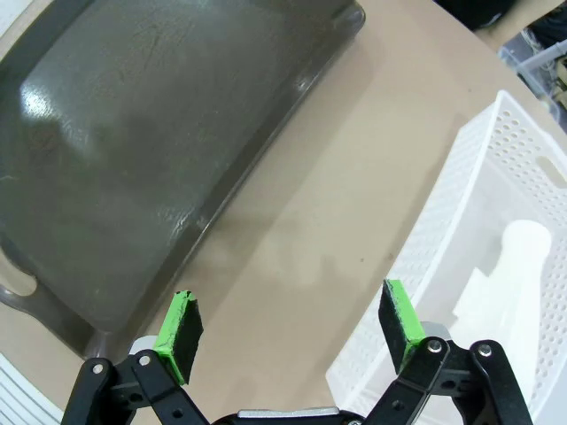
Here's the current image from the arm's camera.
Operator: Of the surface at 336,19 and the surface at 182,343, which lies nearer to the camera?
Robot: The surface at 182,343
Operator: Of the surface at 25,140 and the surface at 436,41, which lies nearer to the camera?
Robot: The surface at 25,140
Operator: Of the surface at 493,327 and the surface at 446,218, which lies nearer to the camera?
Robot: The surface at 446,218
